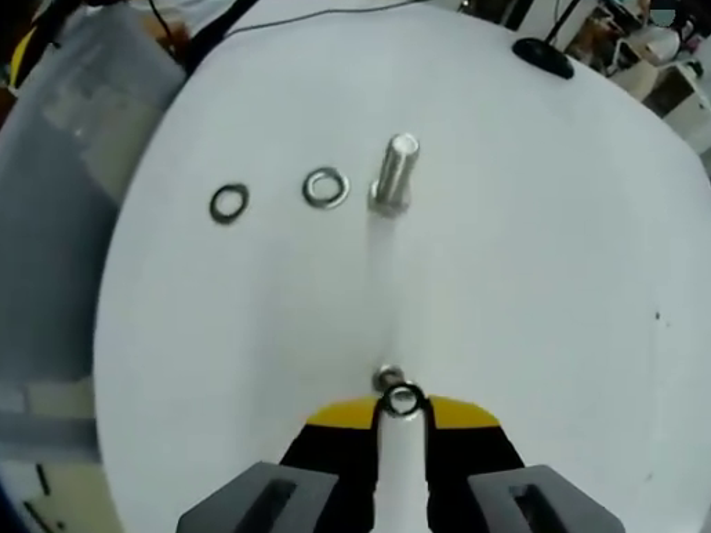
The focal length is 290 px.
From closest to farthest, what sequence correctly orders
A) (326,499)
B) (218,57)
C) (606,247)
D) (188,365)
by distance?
(326,499)
(188,365)
(606,247)
(218,57)

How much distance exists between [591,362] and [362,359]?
0.205m

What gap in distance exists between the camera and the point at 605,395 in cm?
17.9

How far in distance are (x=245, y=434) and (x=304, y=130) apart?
24.1cm

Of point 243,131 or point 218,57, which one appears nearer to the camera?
point 243,131

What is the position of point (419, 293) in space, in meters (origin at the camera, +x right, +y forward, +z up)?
(0.044, 0.199, -0.019)

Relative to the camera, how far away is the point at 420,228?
21.2 centimetres

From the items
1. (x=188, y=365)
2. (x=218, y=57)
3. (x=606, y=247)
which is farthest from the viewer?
(x=218, y=57)

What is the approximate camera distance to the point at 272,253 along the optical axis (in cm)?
20.2

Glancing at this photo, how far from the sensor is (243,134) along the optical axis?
0.231 meters

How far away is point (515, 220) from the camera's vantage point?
0.219 meters

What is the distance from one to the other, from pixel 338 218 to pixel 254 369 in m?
0.121

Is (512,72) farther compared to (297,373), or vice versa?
(512,72)

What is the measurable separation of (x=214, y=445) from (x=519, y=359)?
0.235 metres

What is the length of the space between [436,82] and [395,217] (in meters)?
0.176

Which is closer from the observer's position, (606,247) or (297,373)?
(297,373)

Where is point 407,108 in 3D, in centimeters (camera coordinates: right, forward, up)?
(4.5, 24.5, 15.0)

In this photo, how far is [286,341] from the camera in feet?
0.613

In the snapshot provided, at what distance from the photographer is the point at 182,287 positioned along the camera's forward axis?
0.193m

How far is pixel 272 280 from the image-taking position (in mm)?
197

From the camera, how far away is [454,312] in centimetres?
19.6

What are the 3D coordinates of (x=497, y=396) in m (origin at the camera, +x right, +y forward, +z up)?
(0.101, 0.180, -0.096)

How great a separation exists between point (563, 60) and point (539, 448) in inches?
19.95
